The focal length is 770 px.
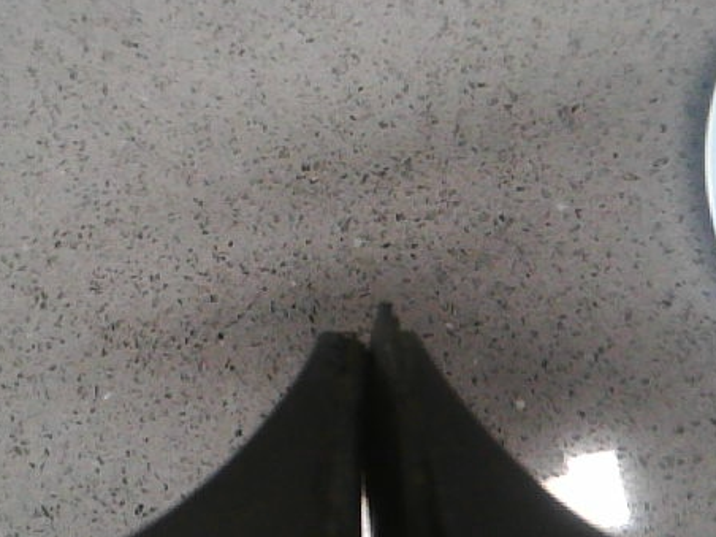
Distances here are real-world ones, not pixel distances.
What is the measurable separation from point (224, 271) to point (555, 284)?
0.114 metres

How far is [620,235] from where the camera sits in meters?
0.261

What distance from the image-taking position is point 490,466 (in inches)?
3.23

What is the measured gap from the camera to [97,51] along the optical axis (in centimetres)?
29.0

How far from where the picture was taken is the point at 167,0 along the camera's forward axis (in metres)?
0.290

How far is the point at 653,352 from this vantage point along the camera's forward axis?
256mm

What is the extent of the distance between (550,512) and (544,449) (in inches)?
7.48

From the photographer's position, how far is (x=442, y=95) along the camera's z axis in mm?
273

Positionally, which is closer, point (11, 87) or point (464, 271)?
point (464, 271)

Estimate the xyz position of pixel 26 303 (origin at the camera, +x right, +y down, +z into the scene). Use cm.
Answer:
(-11.7, 1.2, 28.0)

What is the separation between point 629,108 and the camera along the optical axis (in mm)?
266

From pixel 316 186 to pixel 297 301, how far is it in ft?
0.136

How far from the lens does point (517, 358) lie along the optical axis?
10.23 inches

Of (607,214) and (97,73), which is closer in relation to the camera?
(607,214)

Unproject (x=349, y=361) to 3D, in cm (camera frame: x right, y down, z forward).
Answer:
(-0.1, 1.3, 10.9)

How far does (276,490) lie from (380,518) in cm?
2.6

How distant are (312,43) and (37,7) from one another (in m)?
0.108

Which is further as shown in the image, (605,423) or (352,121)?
(352,121)

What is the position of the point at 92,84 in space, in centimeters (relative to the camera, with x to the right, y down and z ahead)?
(-9.9, -6.9, 28.9)

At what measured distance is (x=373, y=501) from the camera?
104 mm

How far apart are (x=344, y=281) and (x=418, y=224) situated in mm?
33
